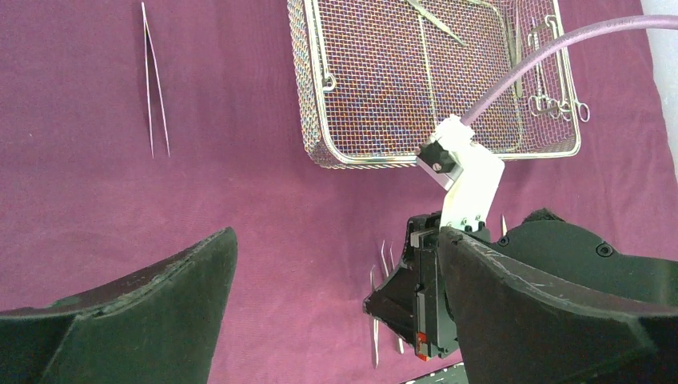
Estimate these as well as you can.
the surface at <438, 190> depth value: 40.4 cm
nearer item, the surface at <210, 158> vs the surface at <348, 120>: the surface at <210, 158>
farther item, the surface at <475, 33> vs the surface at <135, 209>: the surface at <475, 33>
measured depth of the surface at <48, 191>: 25.0 cm
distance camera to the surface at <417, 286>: 24.4 cm
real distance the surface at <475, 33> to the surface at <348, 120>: 24.2 cm
